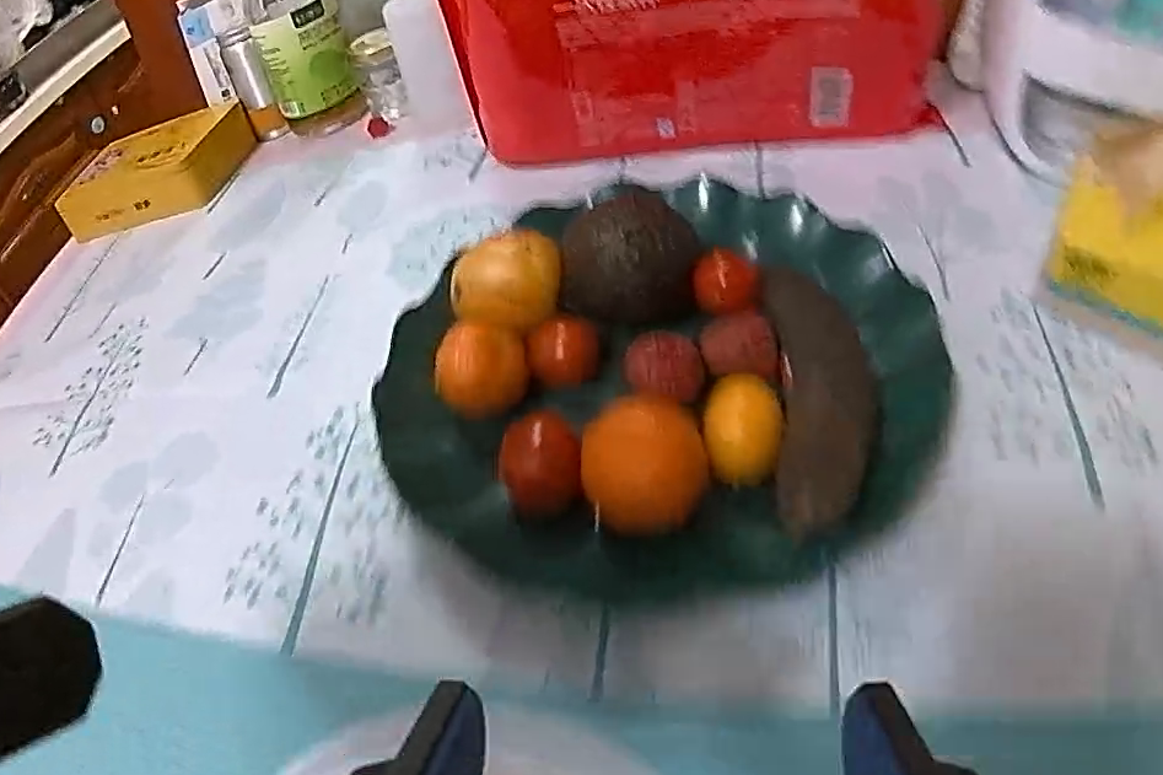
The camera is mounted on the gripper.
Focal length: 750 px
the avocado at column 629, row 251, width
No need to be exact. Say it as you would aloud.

Six centimetres.

